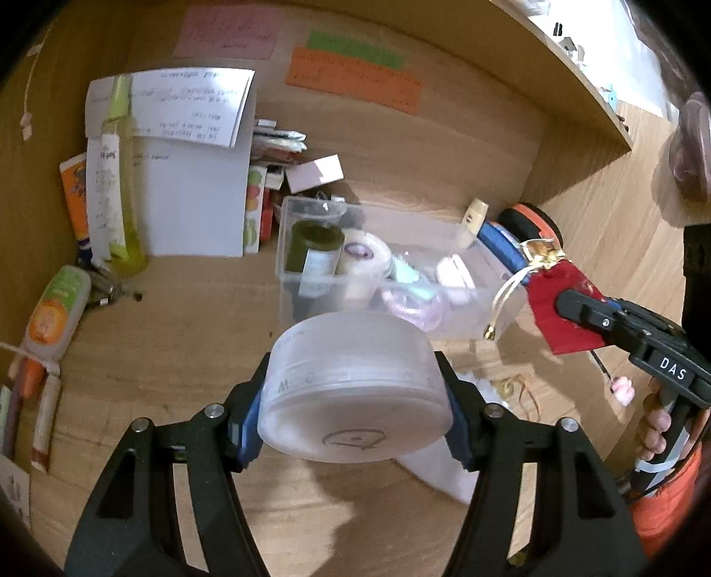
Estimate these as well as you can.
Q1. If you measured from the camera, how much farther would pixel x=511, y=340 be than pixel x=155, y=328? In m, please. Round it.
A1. Roughly 0.12 m.

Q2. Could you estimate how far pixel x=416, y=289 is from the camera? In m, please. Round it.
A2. Roughly 0.22 m.

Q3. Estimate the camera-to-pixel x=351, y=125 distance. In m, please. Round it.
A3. Roughly 0.36 m.

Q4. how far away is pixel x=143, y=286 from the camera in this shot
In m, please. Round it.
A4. Roughly 0.23 m.

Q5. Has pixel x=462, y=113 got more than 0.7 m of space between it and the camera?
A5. No.

